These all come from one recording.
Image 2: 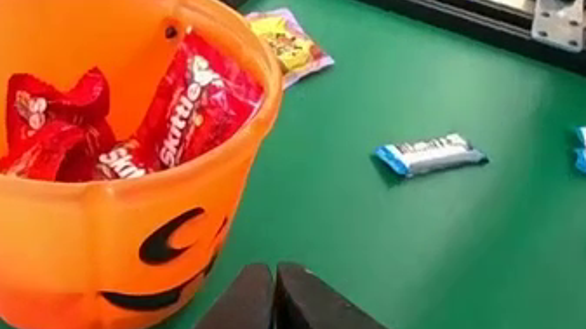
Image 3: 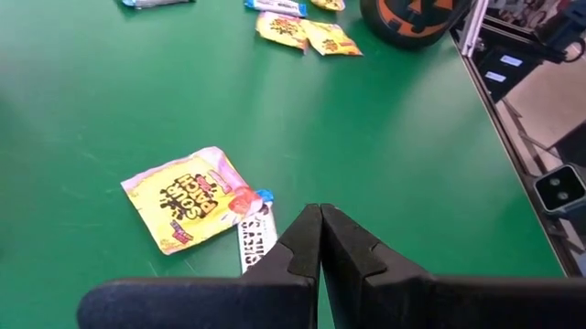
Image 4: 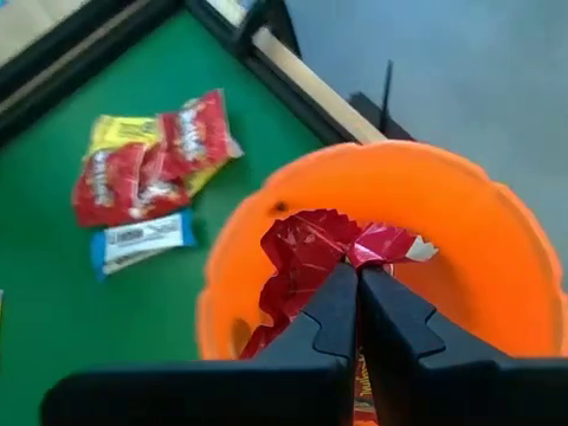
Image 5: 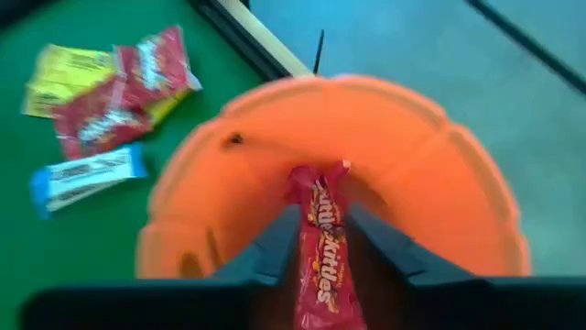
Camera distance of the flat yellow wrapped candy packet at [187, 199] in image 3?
Depth: 21.8cm.

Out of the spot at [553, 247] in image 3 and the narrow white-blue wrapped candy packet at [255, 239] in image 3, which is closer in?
The narrow white-blue wrapped candy packet at [255, 239] in image 3, it seems.

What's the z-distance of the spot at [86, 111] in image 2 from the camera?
Estimated at 32.7cm.

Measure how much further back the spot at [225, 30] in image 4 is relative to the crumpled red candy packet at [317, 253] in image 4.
29.2cm.

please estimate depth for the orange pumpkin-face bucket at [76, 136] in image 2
The camera is 30.4cm from the orange pumpkin-face bucket at [76, 136] in image 2.

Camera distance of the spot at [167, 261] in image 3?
I'd say 19.9cm.

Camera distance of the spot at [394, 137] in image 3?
Approximately 33.8cm.

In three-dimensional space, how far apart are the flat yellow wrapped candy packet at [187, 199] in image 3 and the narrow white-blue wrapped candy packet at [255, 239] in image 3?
Best guess: 5.8cm.

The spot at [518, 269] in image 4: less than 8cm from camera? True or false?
False

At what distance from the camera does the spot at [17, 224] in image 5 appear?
Maybe 26.4cm.

